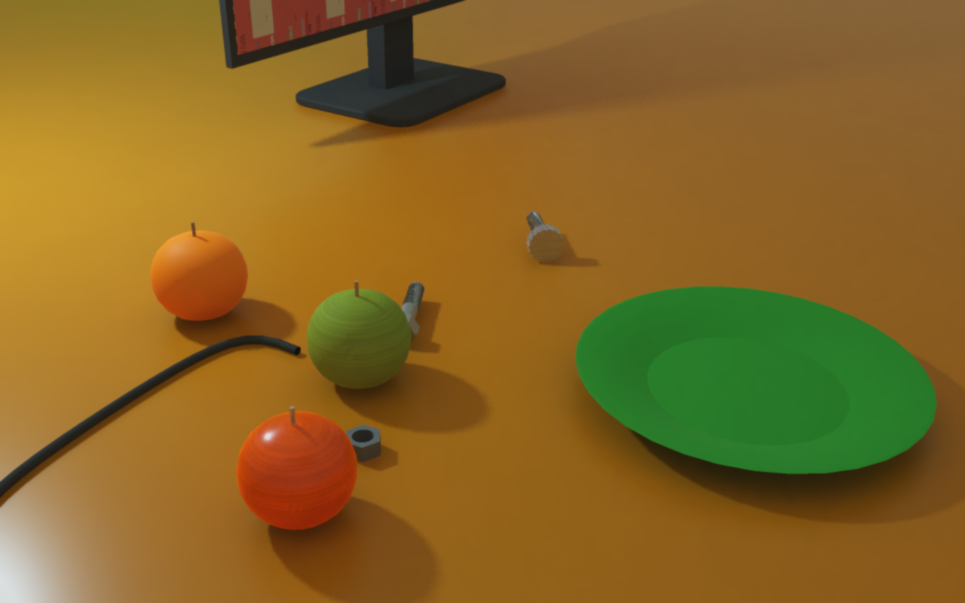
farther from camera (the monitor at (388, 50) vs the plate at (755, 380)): The monitor
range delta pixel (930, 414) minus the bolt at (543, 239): -8 inches
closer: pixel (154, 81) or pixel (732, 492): Pixel (732, 492)
